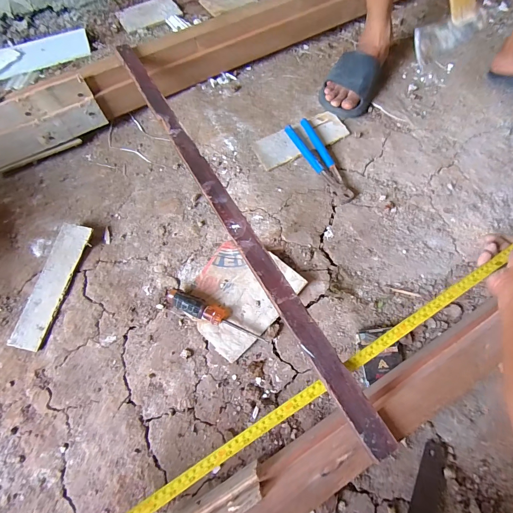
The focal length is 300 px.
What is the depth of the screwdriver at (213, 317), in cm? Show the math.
Opposite edges: (167, 302), (265, 339)
Actual span across the line of sight ≈ 18.7 cm
Apparent span = √((265 - 167)² + (339 - 302)²) = 105 px
Depth = focal length × actual span / apparent span = 300 × 18.7 / 105 = 53.4 cm
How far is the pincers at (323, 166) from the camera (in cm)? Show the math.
Opposite edges: (290, 125), (348, 202)
Actual span across the line of sight ≈ 21.5 cm
Apparent span = √((348 - 290)² + (202 - 125)²) = 96 px
Depth = focal length × actual span / apparent span = 300 × 21.5 / 96 = 67.2 cm
